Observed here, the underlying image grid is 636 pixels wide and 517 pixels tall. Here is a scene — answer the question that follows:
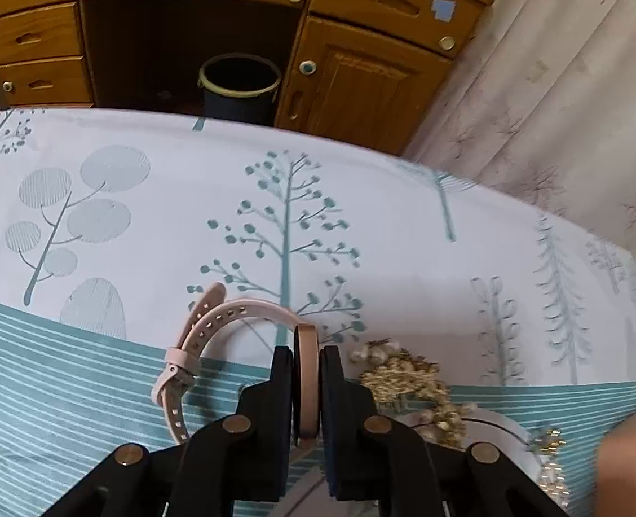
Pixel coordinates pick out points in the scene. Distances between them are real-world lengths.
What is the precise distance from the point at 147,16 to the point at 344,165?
1.010m

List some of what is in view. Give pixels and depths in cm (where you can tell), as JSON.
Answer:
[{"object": "wooden desk", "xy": [211, 0]}, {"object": "pink watch", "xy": [200, 332], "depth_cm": 12.9}, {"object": "tree-print cloth", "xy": [131, 237], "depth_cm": 15.6}, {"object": "dark bin", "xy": [239, 84]}]

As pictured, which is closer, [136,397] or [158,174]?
[136,397]

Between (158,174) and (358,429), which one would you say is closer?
(358,429)

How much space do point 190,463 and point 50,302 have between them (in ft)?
0.409

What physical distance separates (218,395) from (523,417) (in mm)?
173

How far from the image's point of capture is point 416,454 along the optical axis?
6.6 cm

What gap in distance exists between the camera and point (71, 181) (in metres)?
0.159

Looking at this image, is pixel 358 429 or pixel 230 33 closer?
pixel 358 429

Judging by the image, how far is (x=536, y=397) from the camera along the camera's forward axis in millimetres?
175

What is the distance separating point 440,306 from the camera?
0.184m

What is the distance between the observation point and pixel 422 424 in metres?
0.148

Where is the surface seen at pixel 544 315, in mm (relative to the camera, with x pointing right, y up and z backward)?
(161, -39, -206)

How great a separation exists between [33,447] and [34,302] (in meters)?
0.070

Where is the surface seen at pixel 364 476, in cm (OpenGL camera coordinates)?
(1.1, -4.7, -6.5)

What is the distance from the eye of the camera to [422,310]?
7.09 inches

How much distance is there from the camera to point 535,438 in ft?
0.518

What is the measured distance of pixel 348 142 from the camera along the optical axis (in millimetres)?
877
